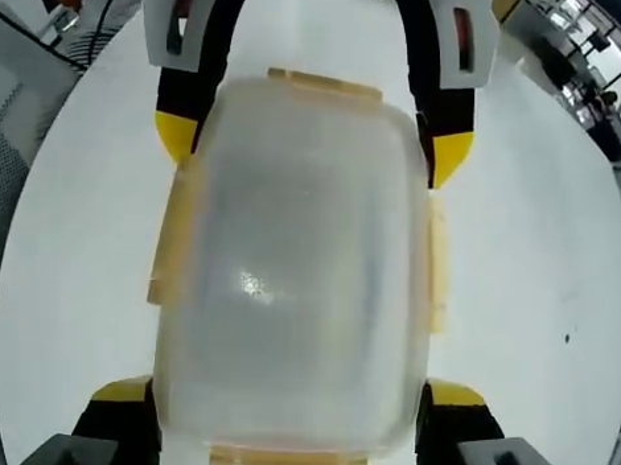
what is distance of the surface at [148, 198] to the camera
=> about 167 millimeters
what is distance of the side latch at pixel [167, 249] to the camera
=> about 108 millimeters
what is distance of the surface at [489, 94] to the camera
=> about 298 millimeters
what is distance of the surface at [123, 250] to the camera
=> about 153 millimeters
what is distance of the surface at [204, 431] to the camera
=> about 83 millimeters
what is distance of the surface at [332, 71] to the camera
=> about 235 millimeters
